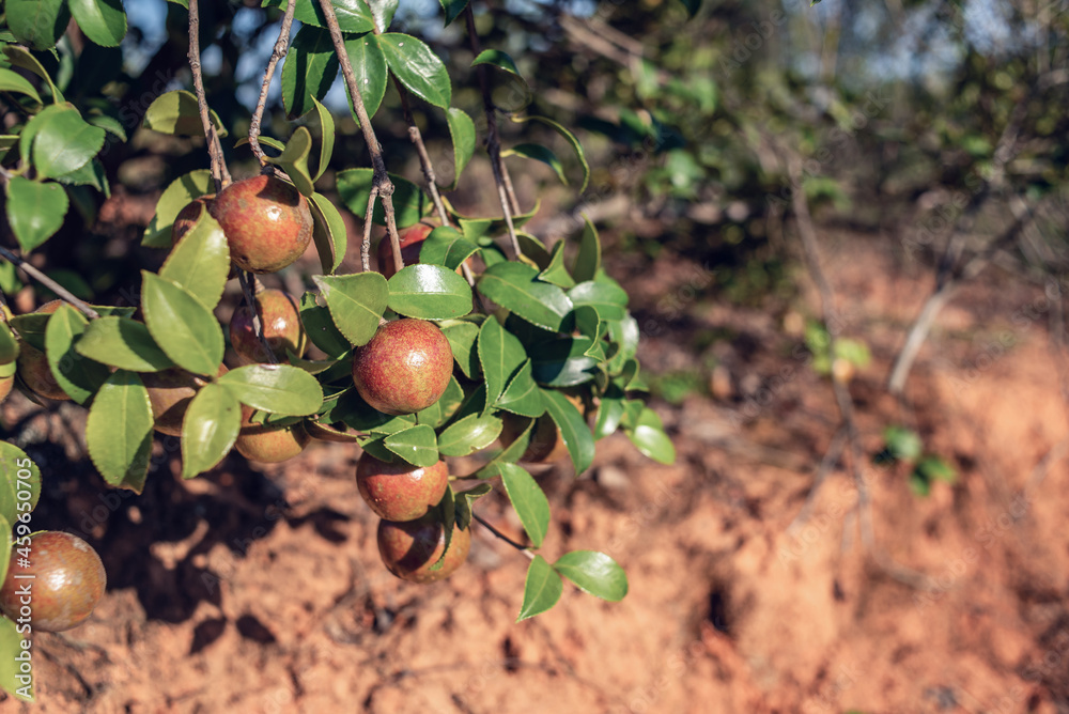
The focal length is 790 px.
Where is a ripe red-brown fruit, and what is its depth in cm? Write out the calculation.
Position in the image: (263, 222)
Edge pixels: (230, 185), (295, 260)
Size in pixels = sqrt((295 - 230)**2 + (260 - 185)**2) = 99 px
True size ~ 3.8 cm
Depth = focal length * true size / size in pixels = 790 * 3.8 / 99 = 30.3 cm
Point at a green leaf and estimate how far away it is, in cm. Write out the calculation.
Position in the image: (121, 431)
Edge pixels: (120, 370), (122, 487)
Size in pixels = sqrt((122 - 120)**2 + (487 - 370)**2) = 117 px
True size ~ 4.3 cm
Depth = focal length * true size / size in pixels = 790 * 4.3 / 117 = 29.0 cm
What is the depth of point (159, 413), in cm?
30.4
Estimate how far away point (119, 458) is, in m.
0.290
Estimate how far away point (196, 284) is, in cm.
28.7
